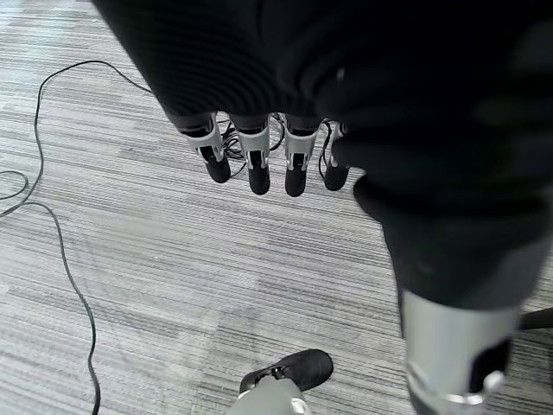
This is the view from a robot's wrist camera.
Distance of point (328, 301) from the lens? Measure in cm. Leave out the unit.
57.2
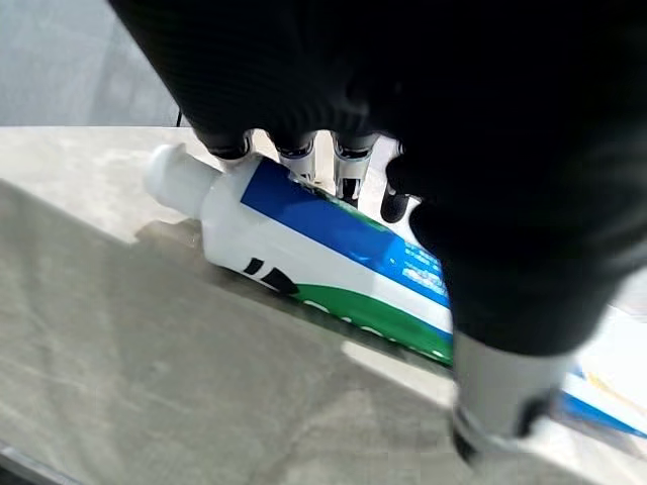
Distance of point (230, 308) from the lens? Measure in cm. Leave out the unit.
13.6
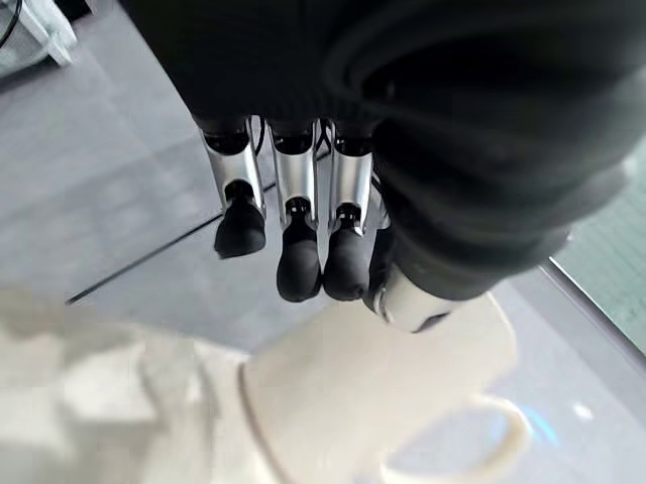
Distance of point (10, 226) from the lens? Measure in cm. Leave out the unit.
42.4
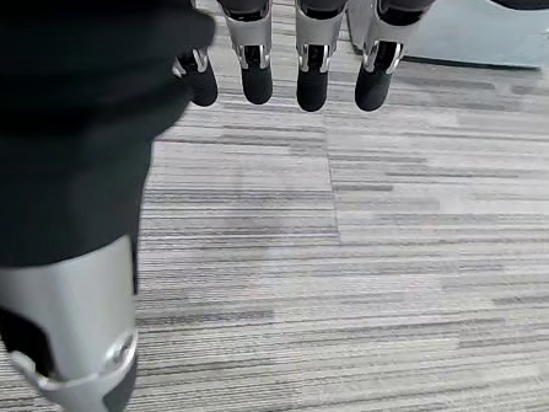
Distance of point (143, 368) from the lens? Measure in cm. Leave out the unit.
57.4
